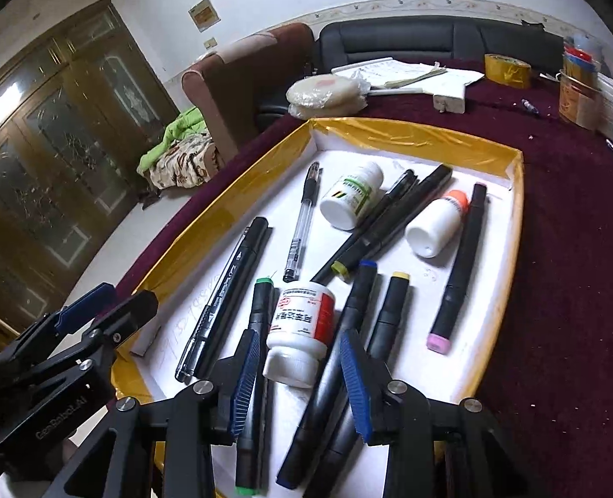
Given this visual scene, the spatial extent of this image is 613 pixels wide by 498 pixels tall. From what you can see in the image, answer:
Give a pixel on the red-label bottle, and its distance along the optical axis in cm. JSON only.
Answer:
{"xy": [301, 324], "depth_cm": 13.3}

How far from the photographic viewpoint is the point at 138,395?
138mm

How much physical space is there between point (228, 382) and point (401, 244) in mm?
148

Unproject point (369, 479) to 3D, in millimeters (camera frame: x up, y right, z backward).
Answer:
(-116, 34, -94)

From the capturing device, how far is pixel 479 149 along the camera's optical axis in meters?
0.18

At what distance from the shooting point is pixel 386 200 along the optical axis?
0.20 metres

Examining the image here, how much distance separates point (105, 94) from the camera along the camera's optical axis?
6.108ft

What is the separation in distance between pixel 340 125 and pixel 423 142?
0.302 feet

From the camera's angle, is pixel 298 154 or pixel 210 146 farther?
pixel 210 146

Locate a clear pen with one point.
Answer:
(303, 220)

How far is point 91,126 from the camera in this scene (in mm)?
1860

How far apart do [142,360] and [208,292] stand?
0.296ft

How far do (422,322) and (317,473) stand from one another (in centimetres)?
10.3

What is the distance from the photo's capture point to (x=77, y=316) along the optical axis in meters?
0.13

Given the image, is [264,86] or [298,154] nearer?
[298,154]

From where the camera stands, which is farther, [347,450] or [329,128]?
[329,128]

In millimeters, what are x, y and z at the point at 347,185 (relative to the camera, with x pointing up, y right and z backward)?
(47, 30, -193)

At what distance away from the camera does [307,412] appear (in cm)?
11.8

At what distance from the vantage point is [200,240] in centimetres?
22.4
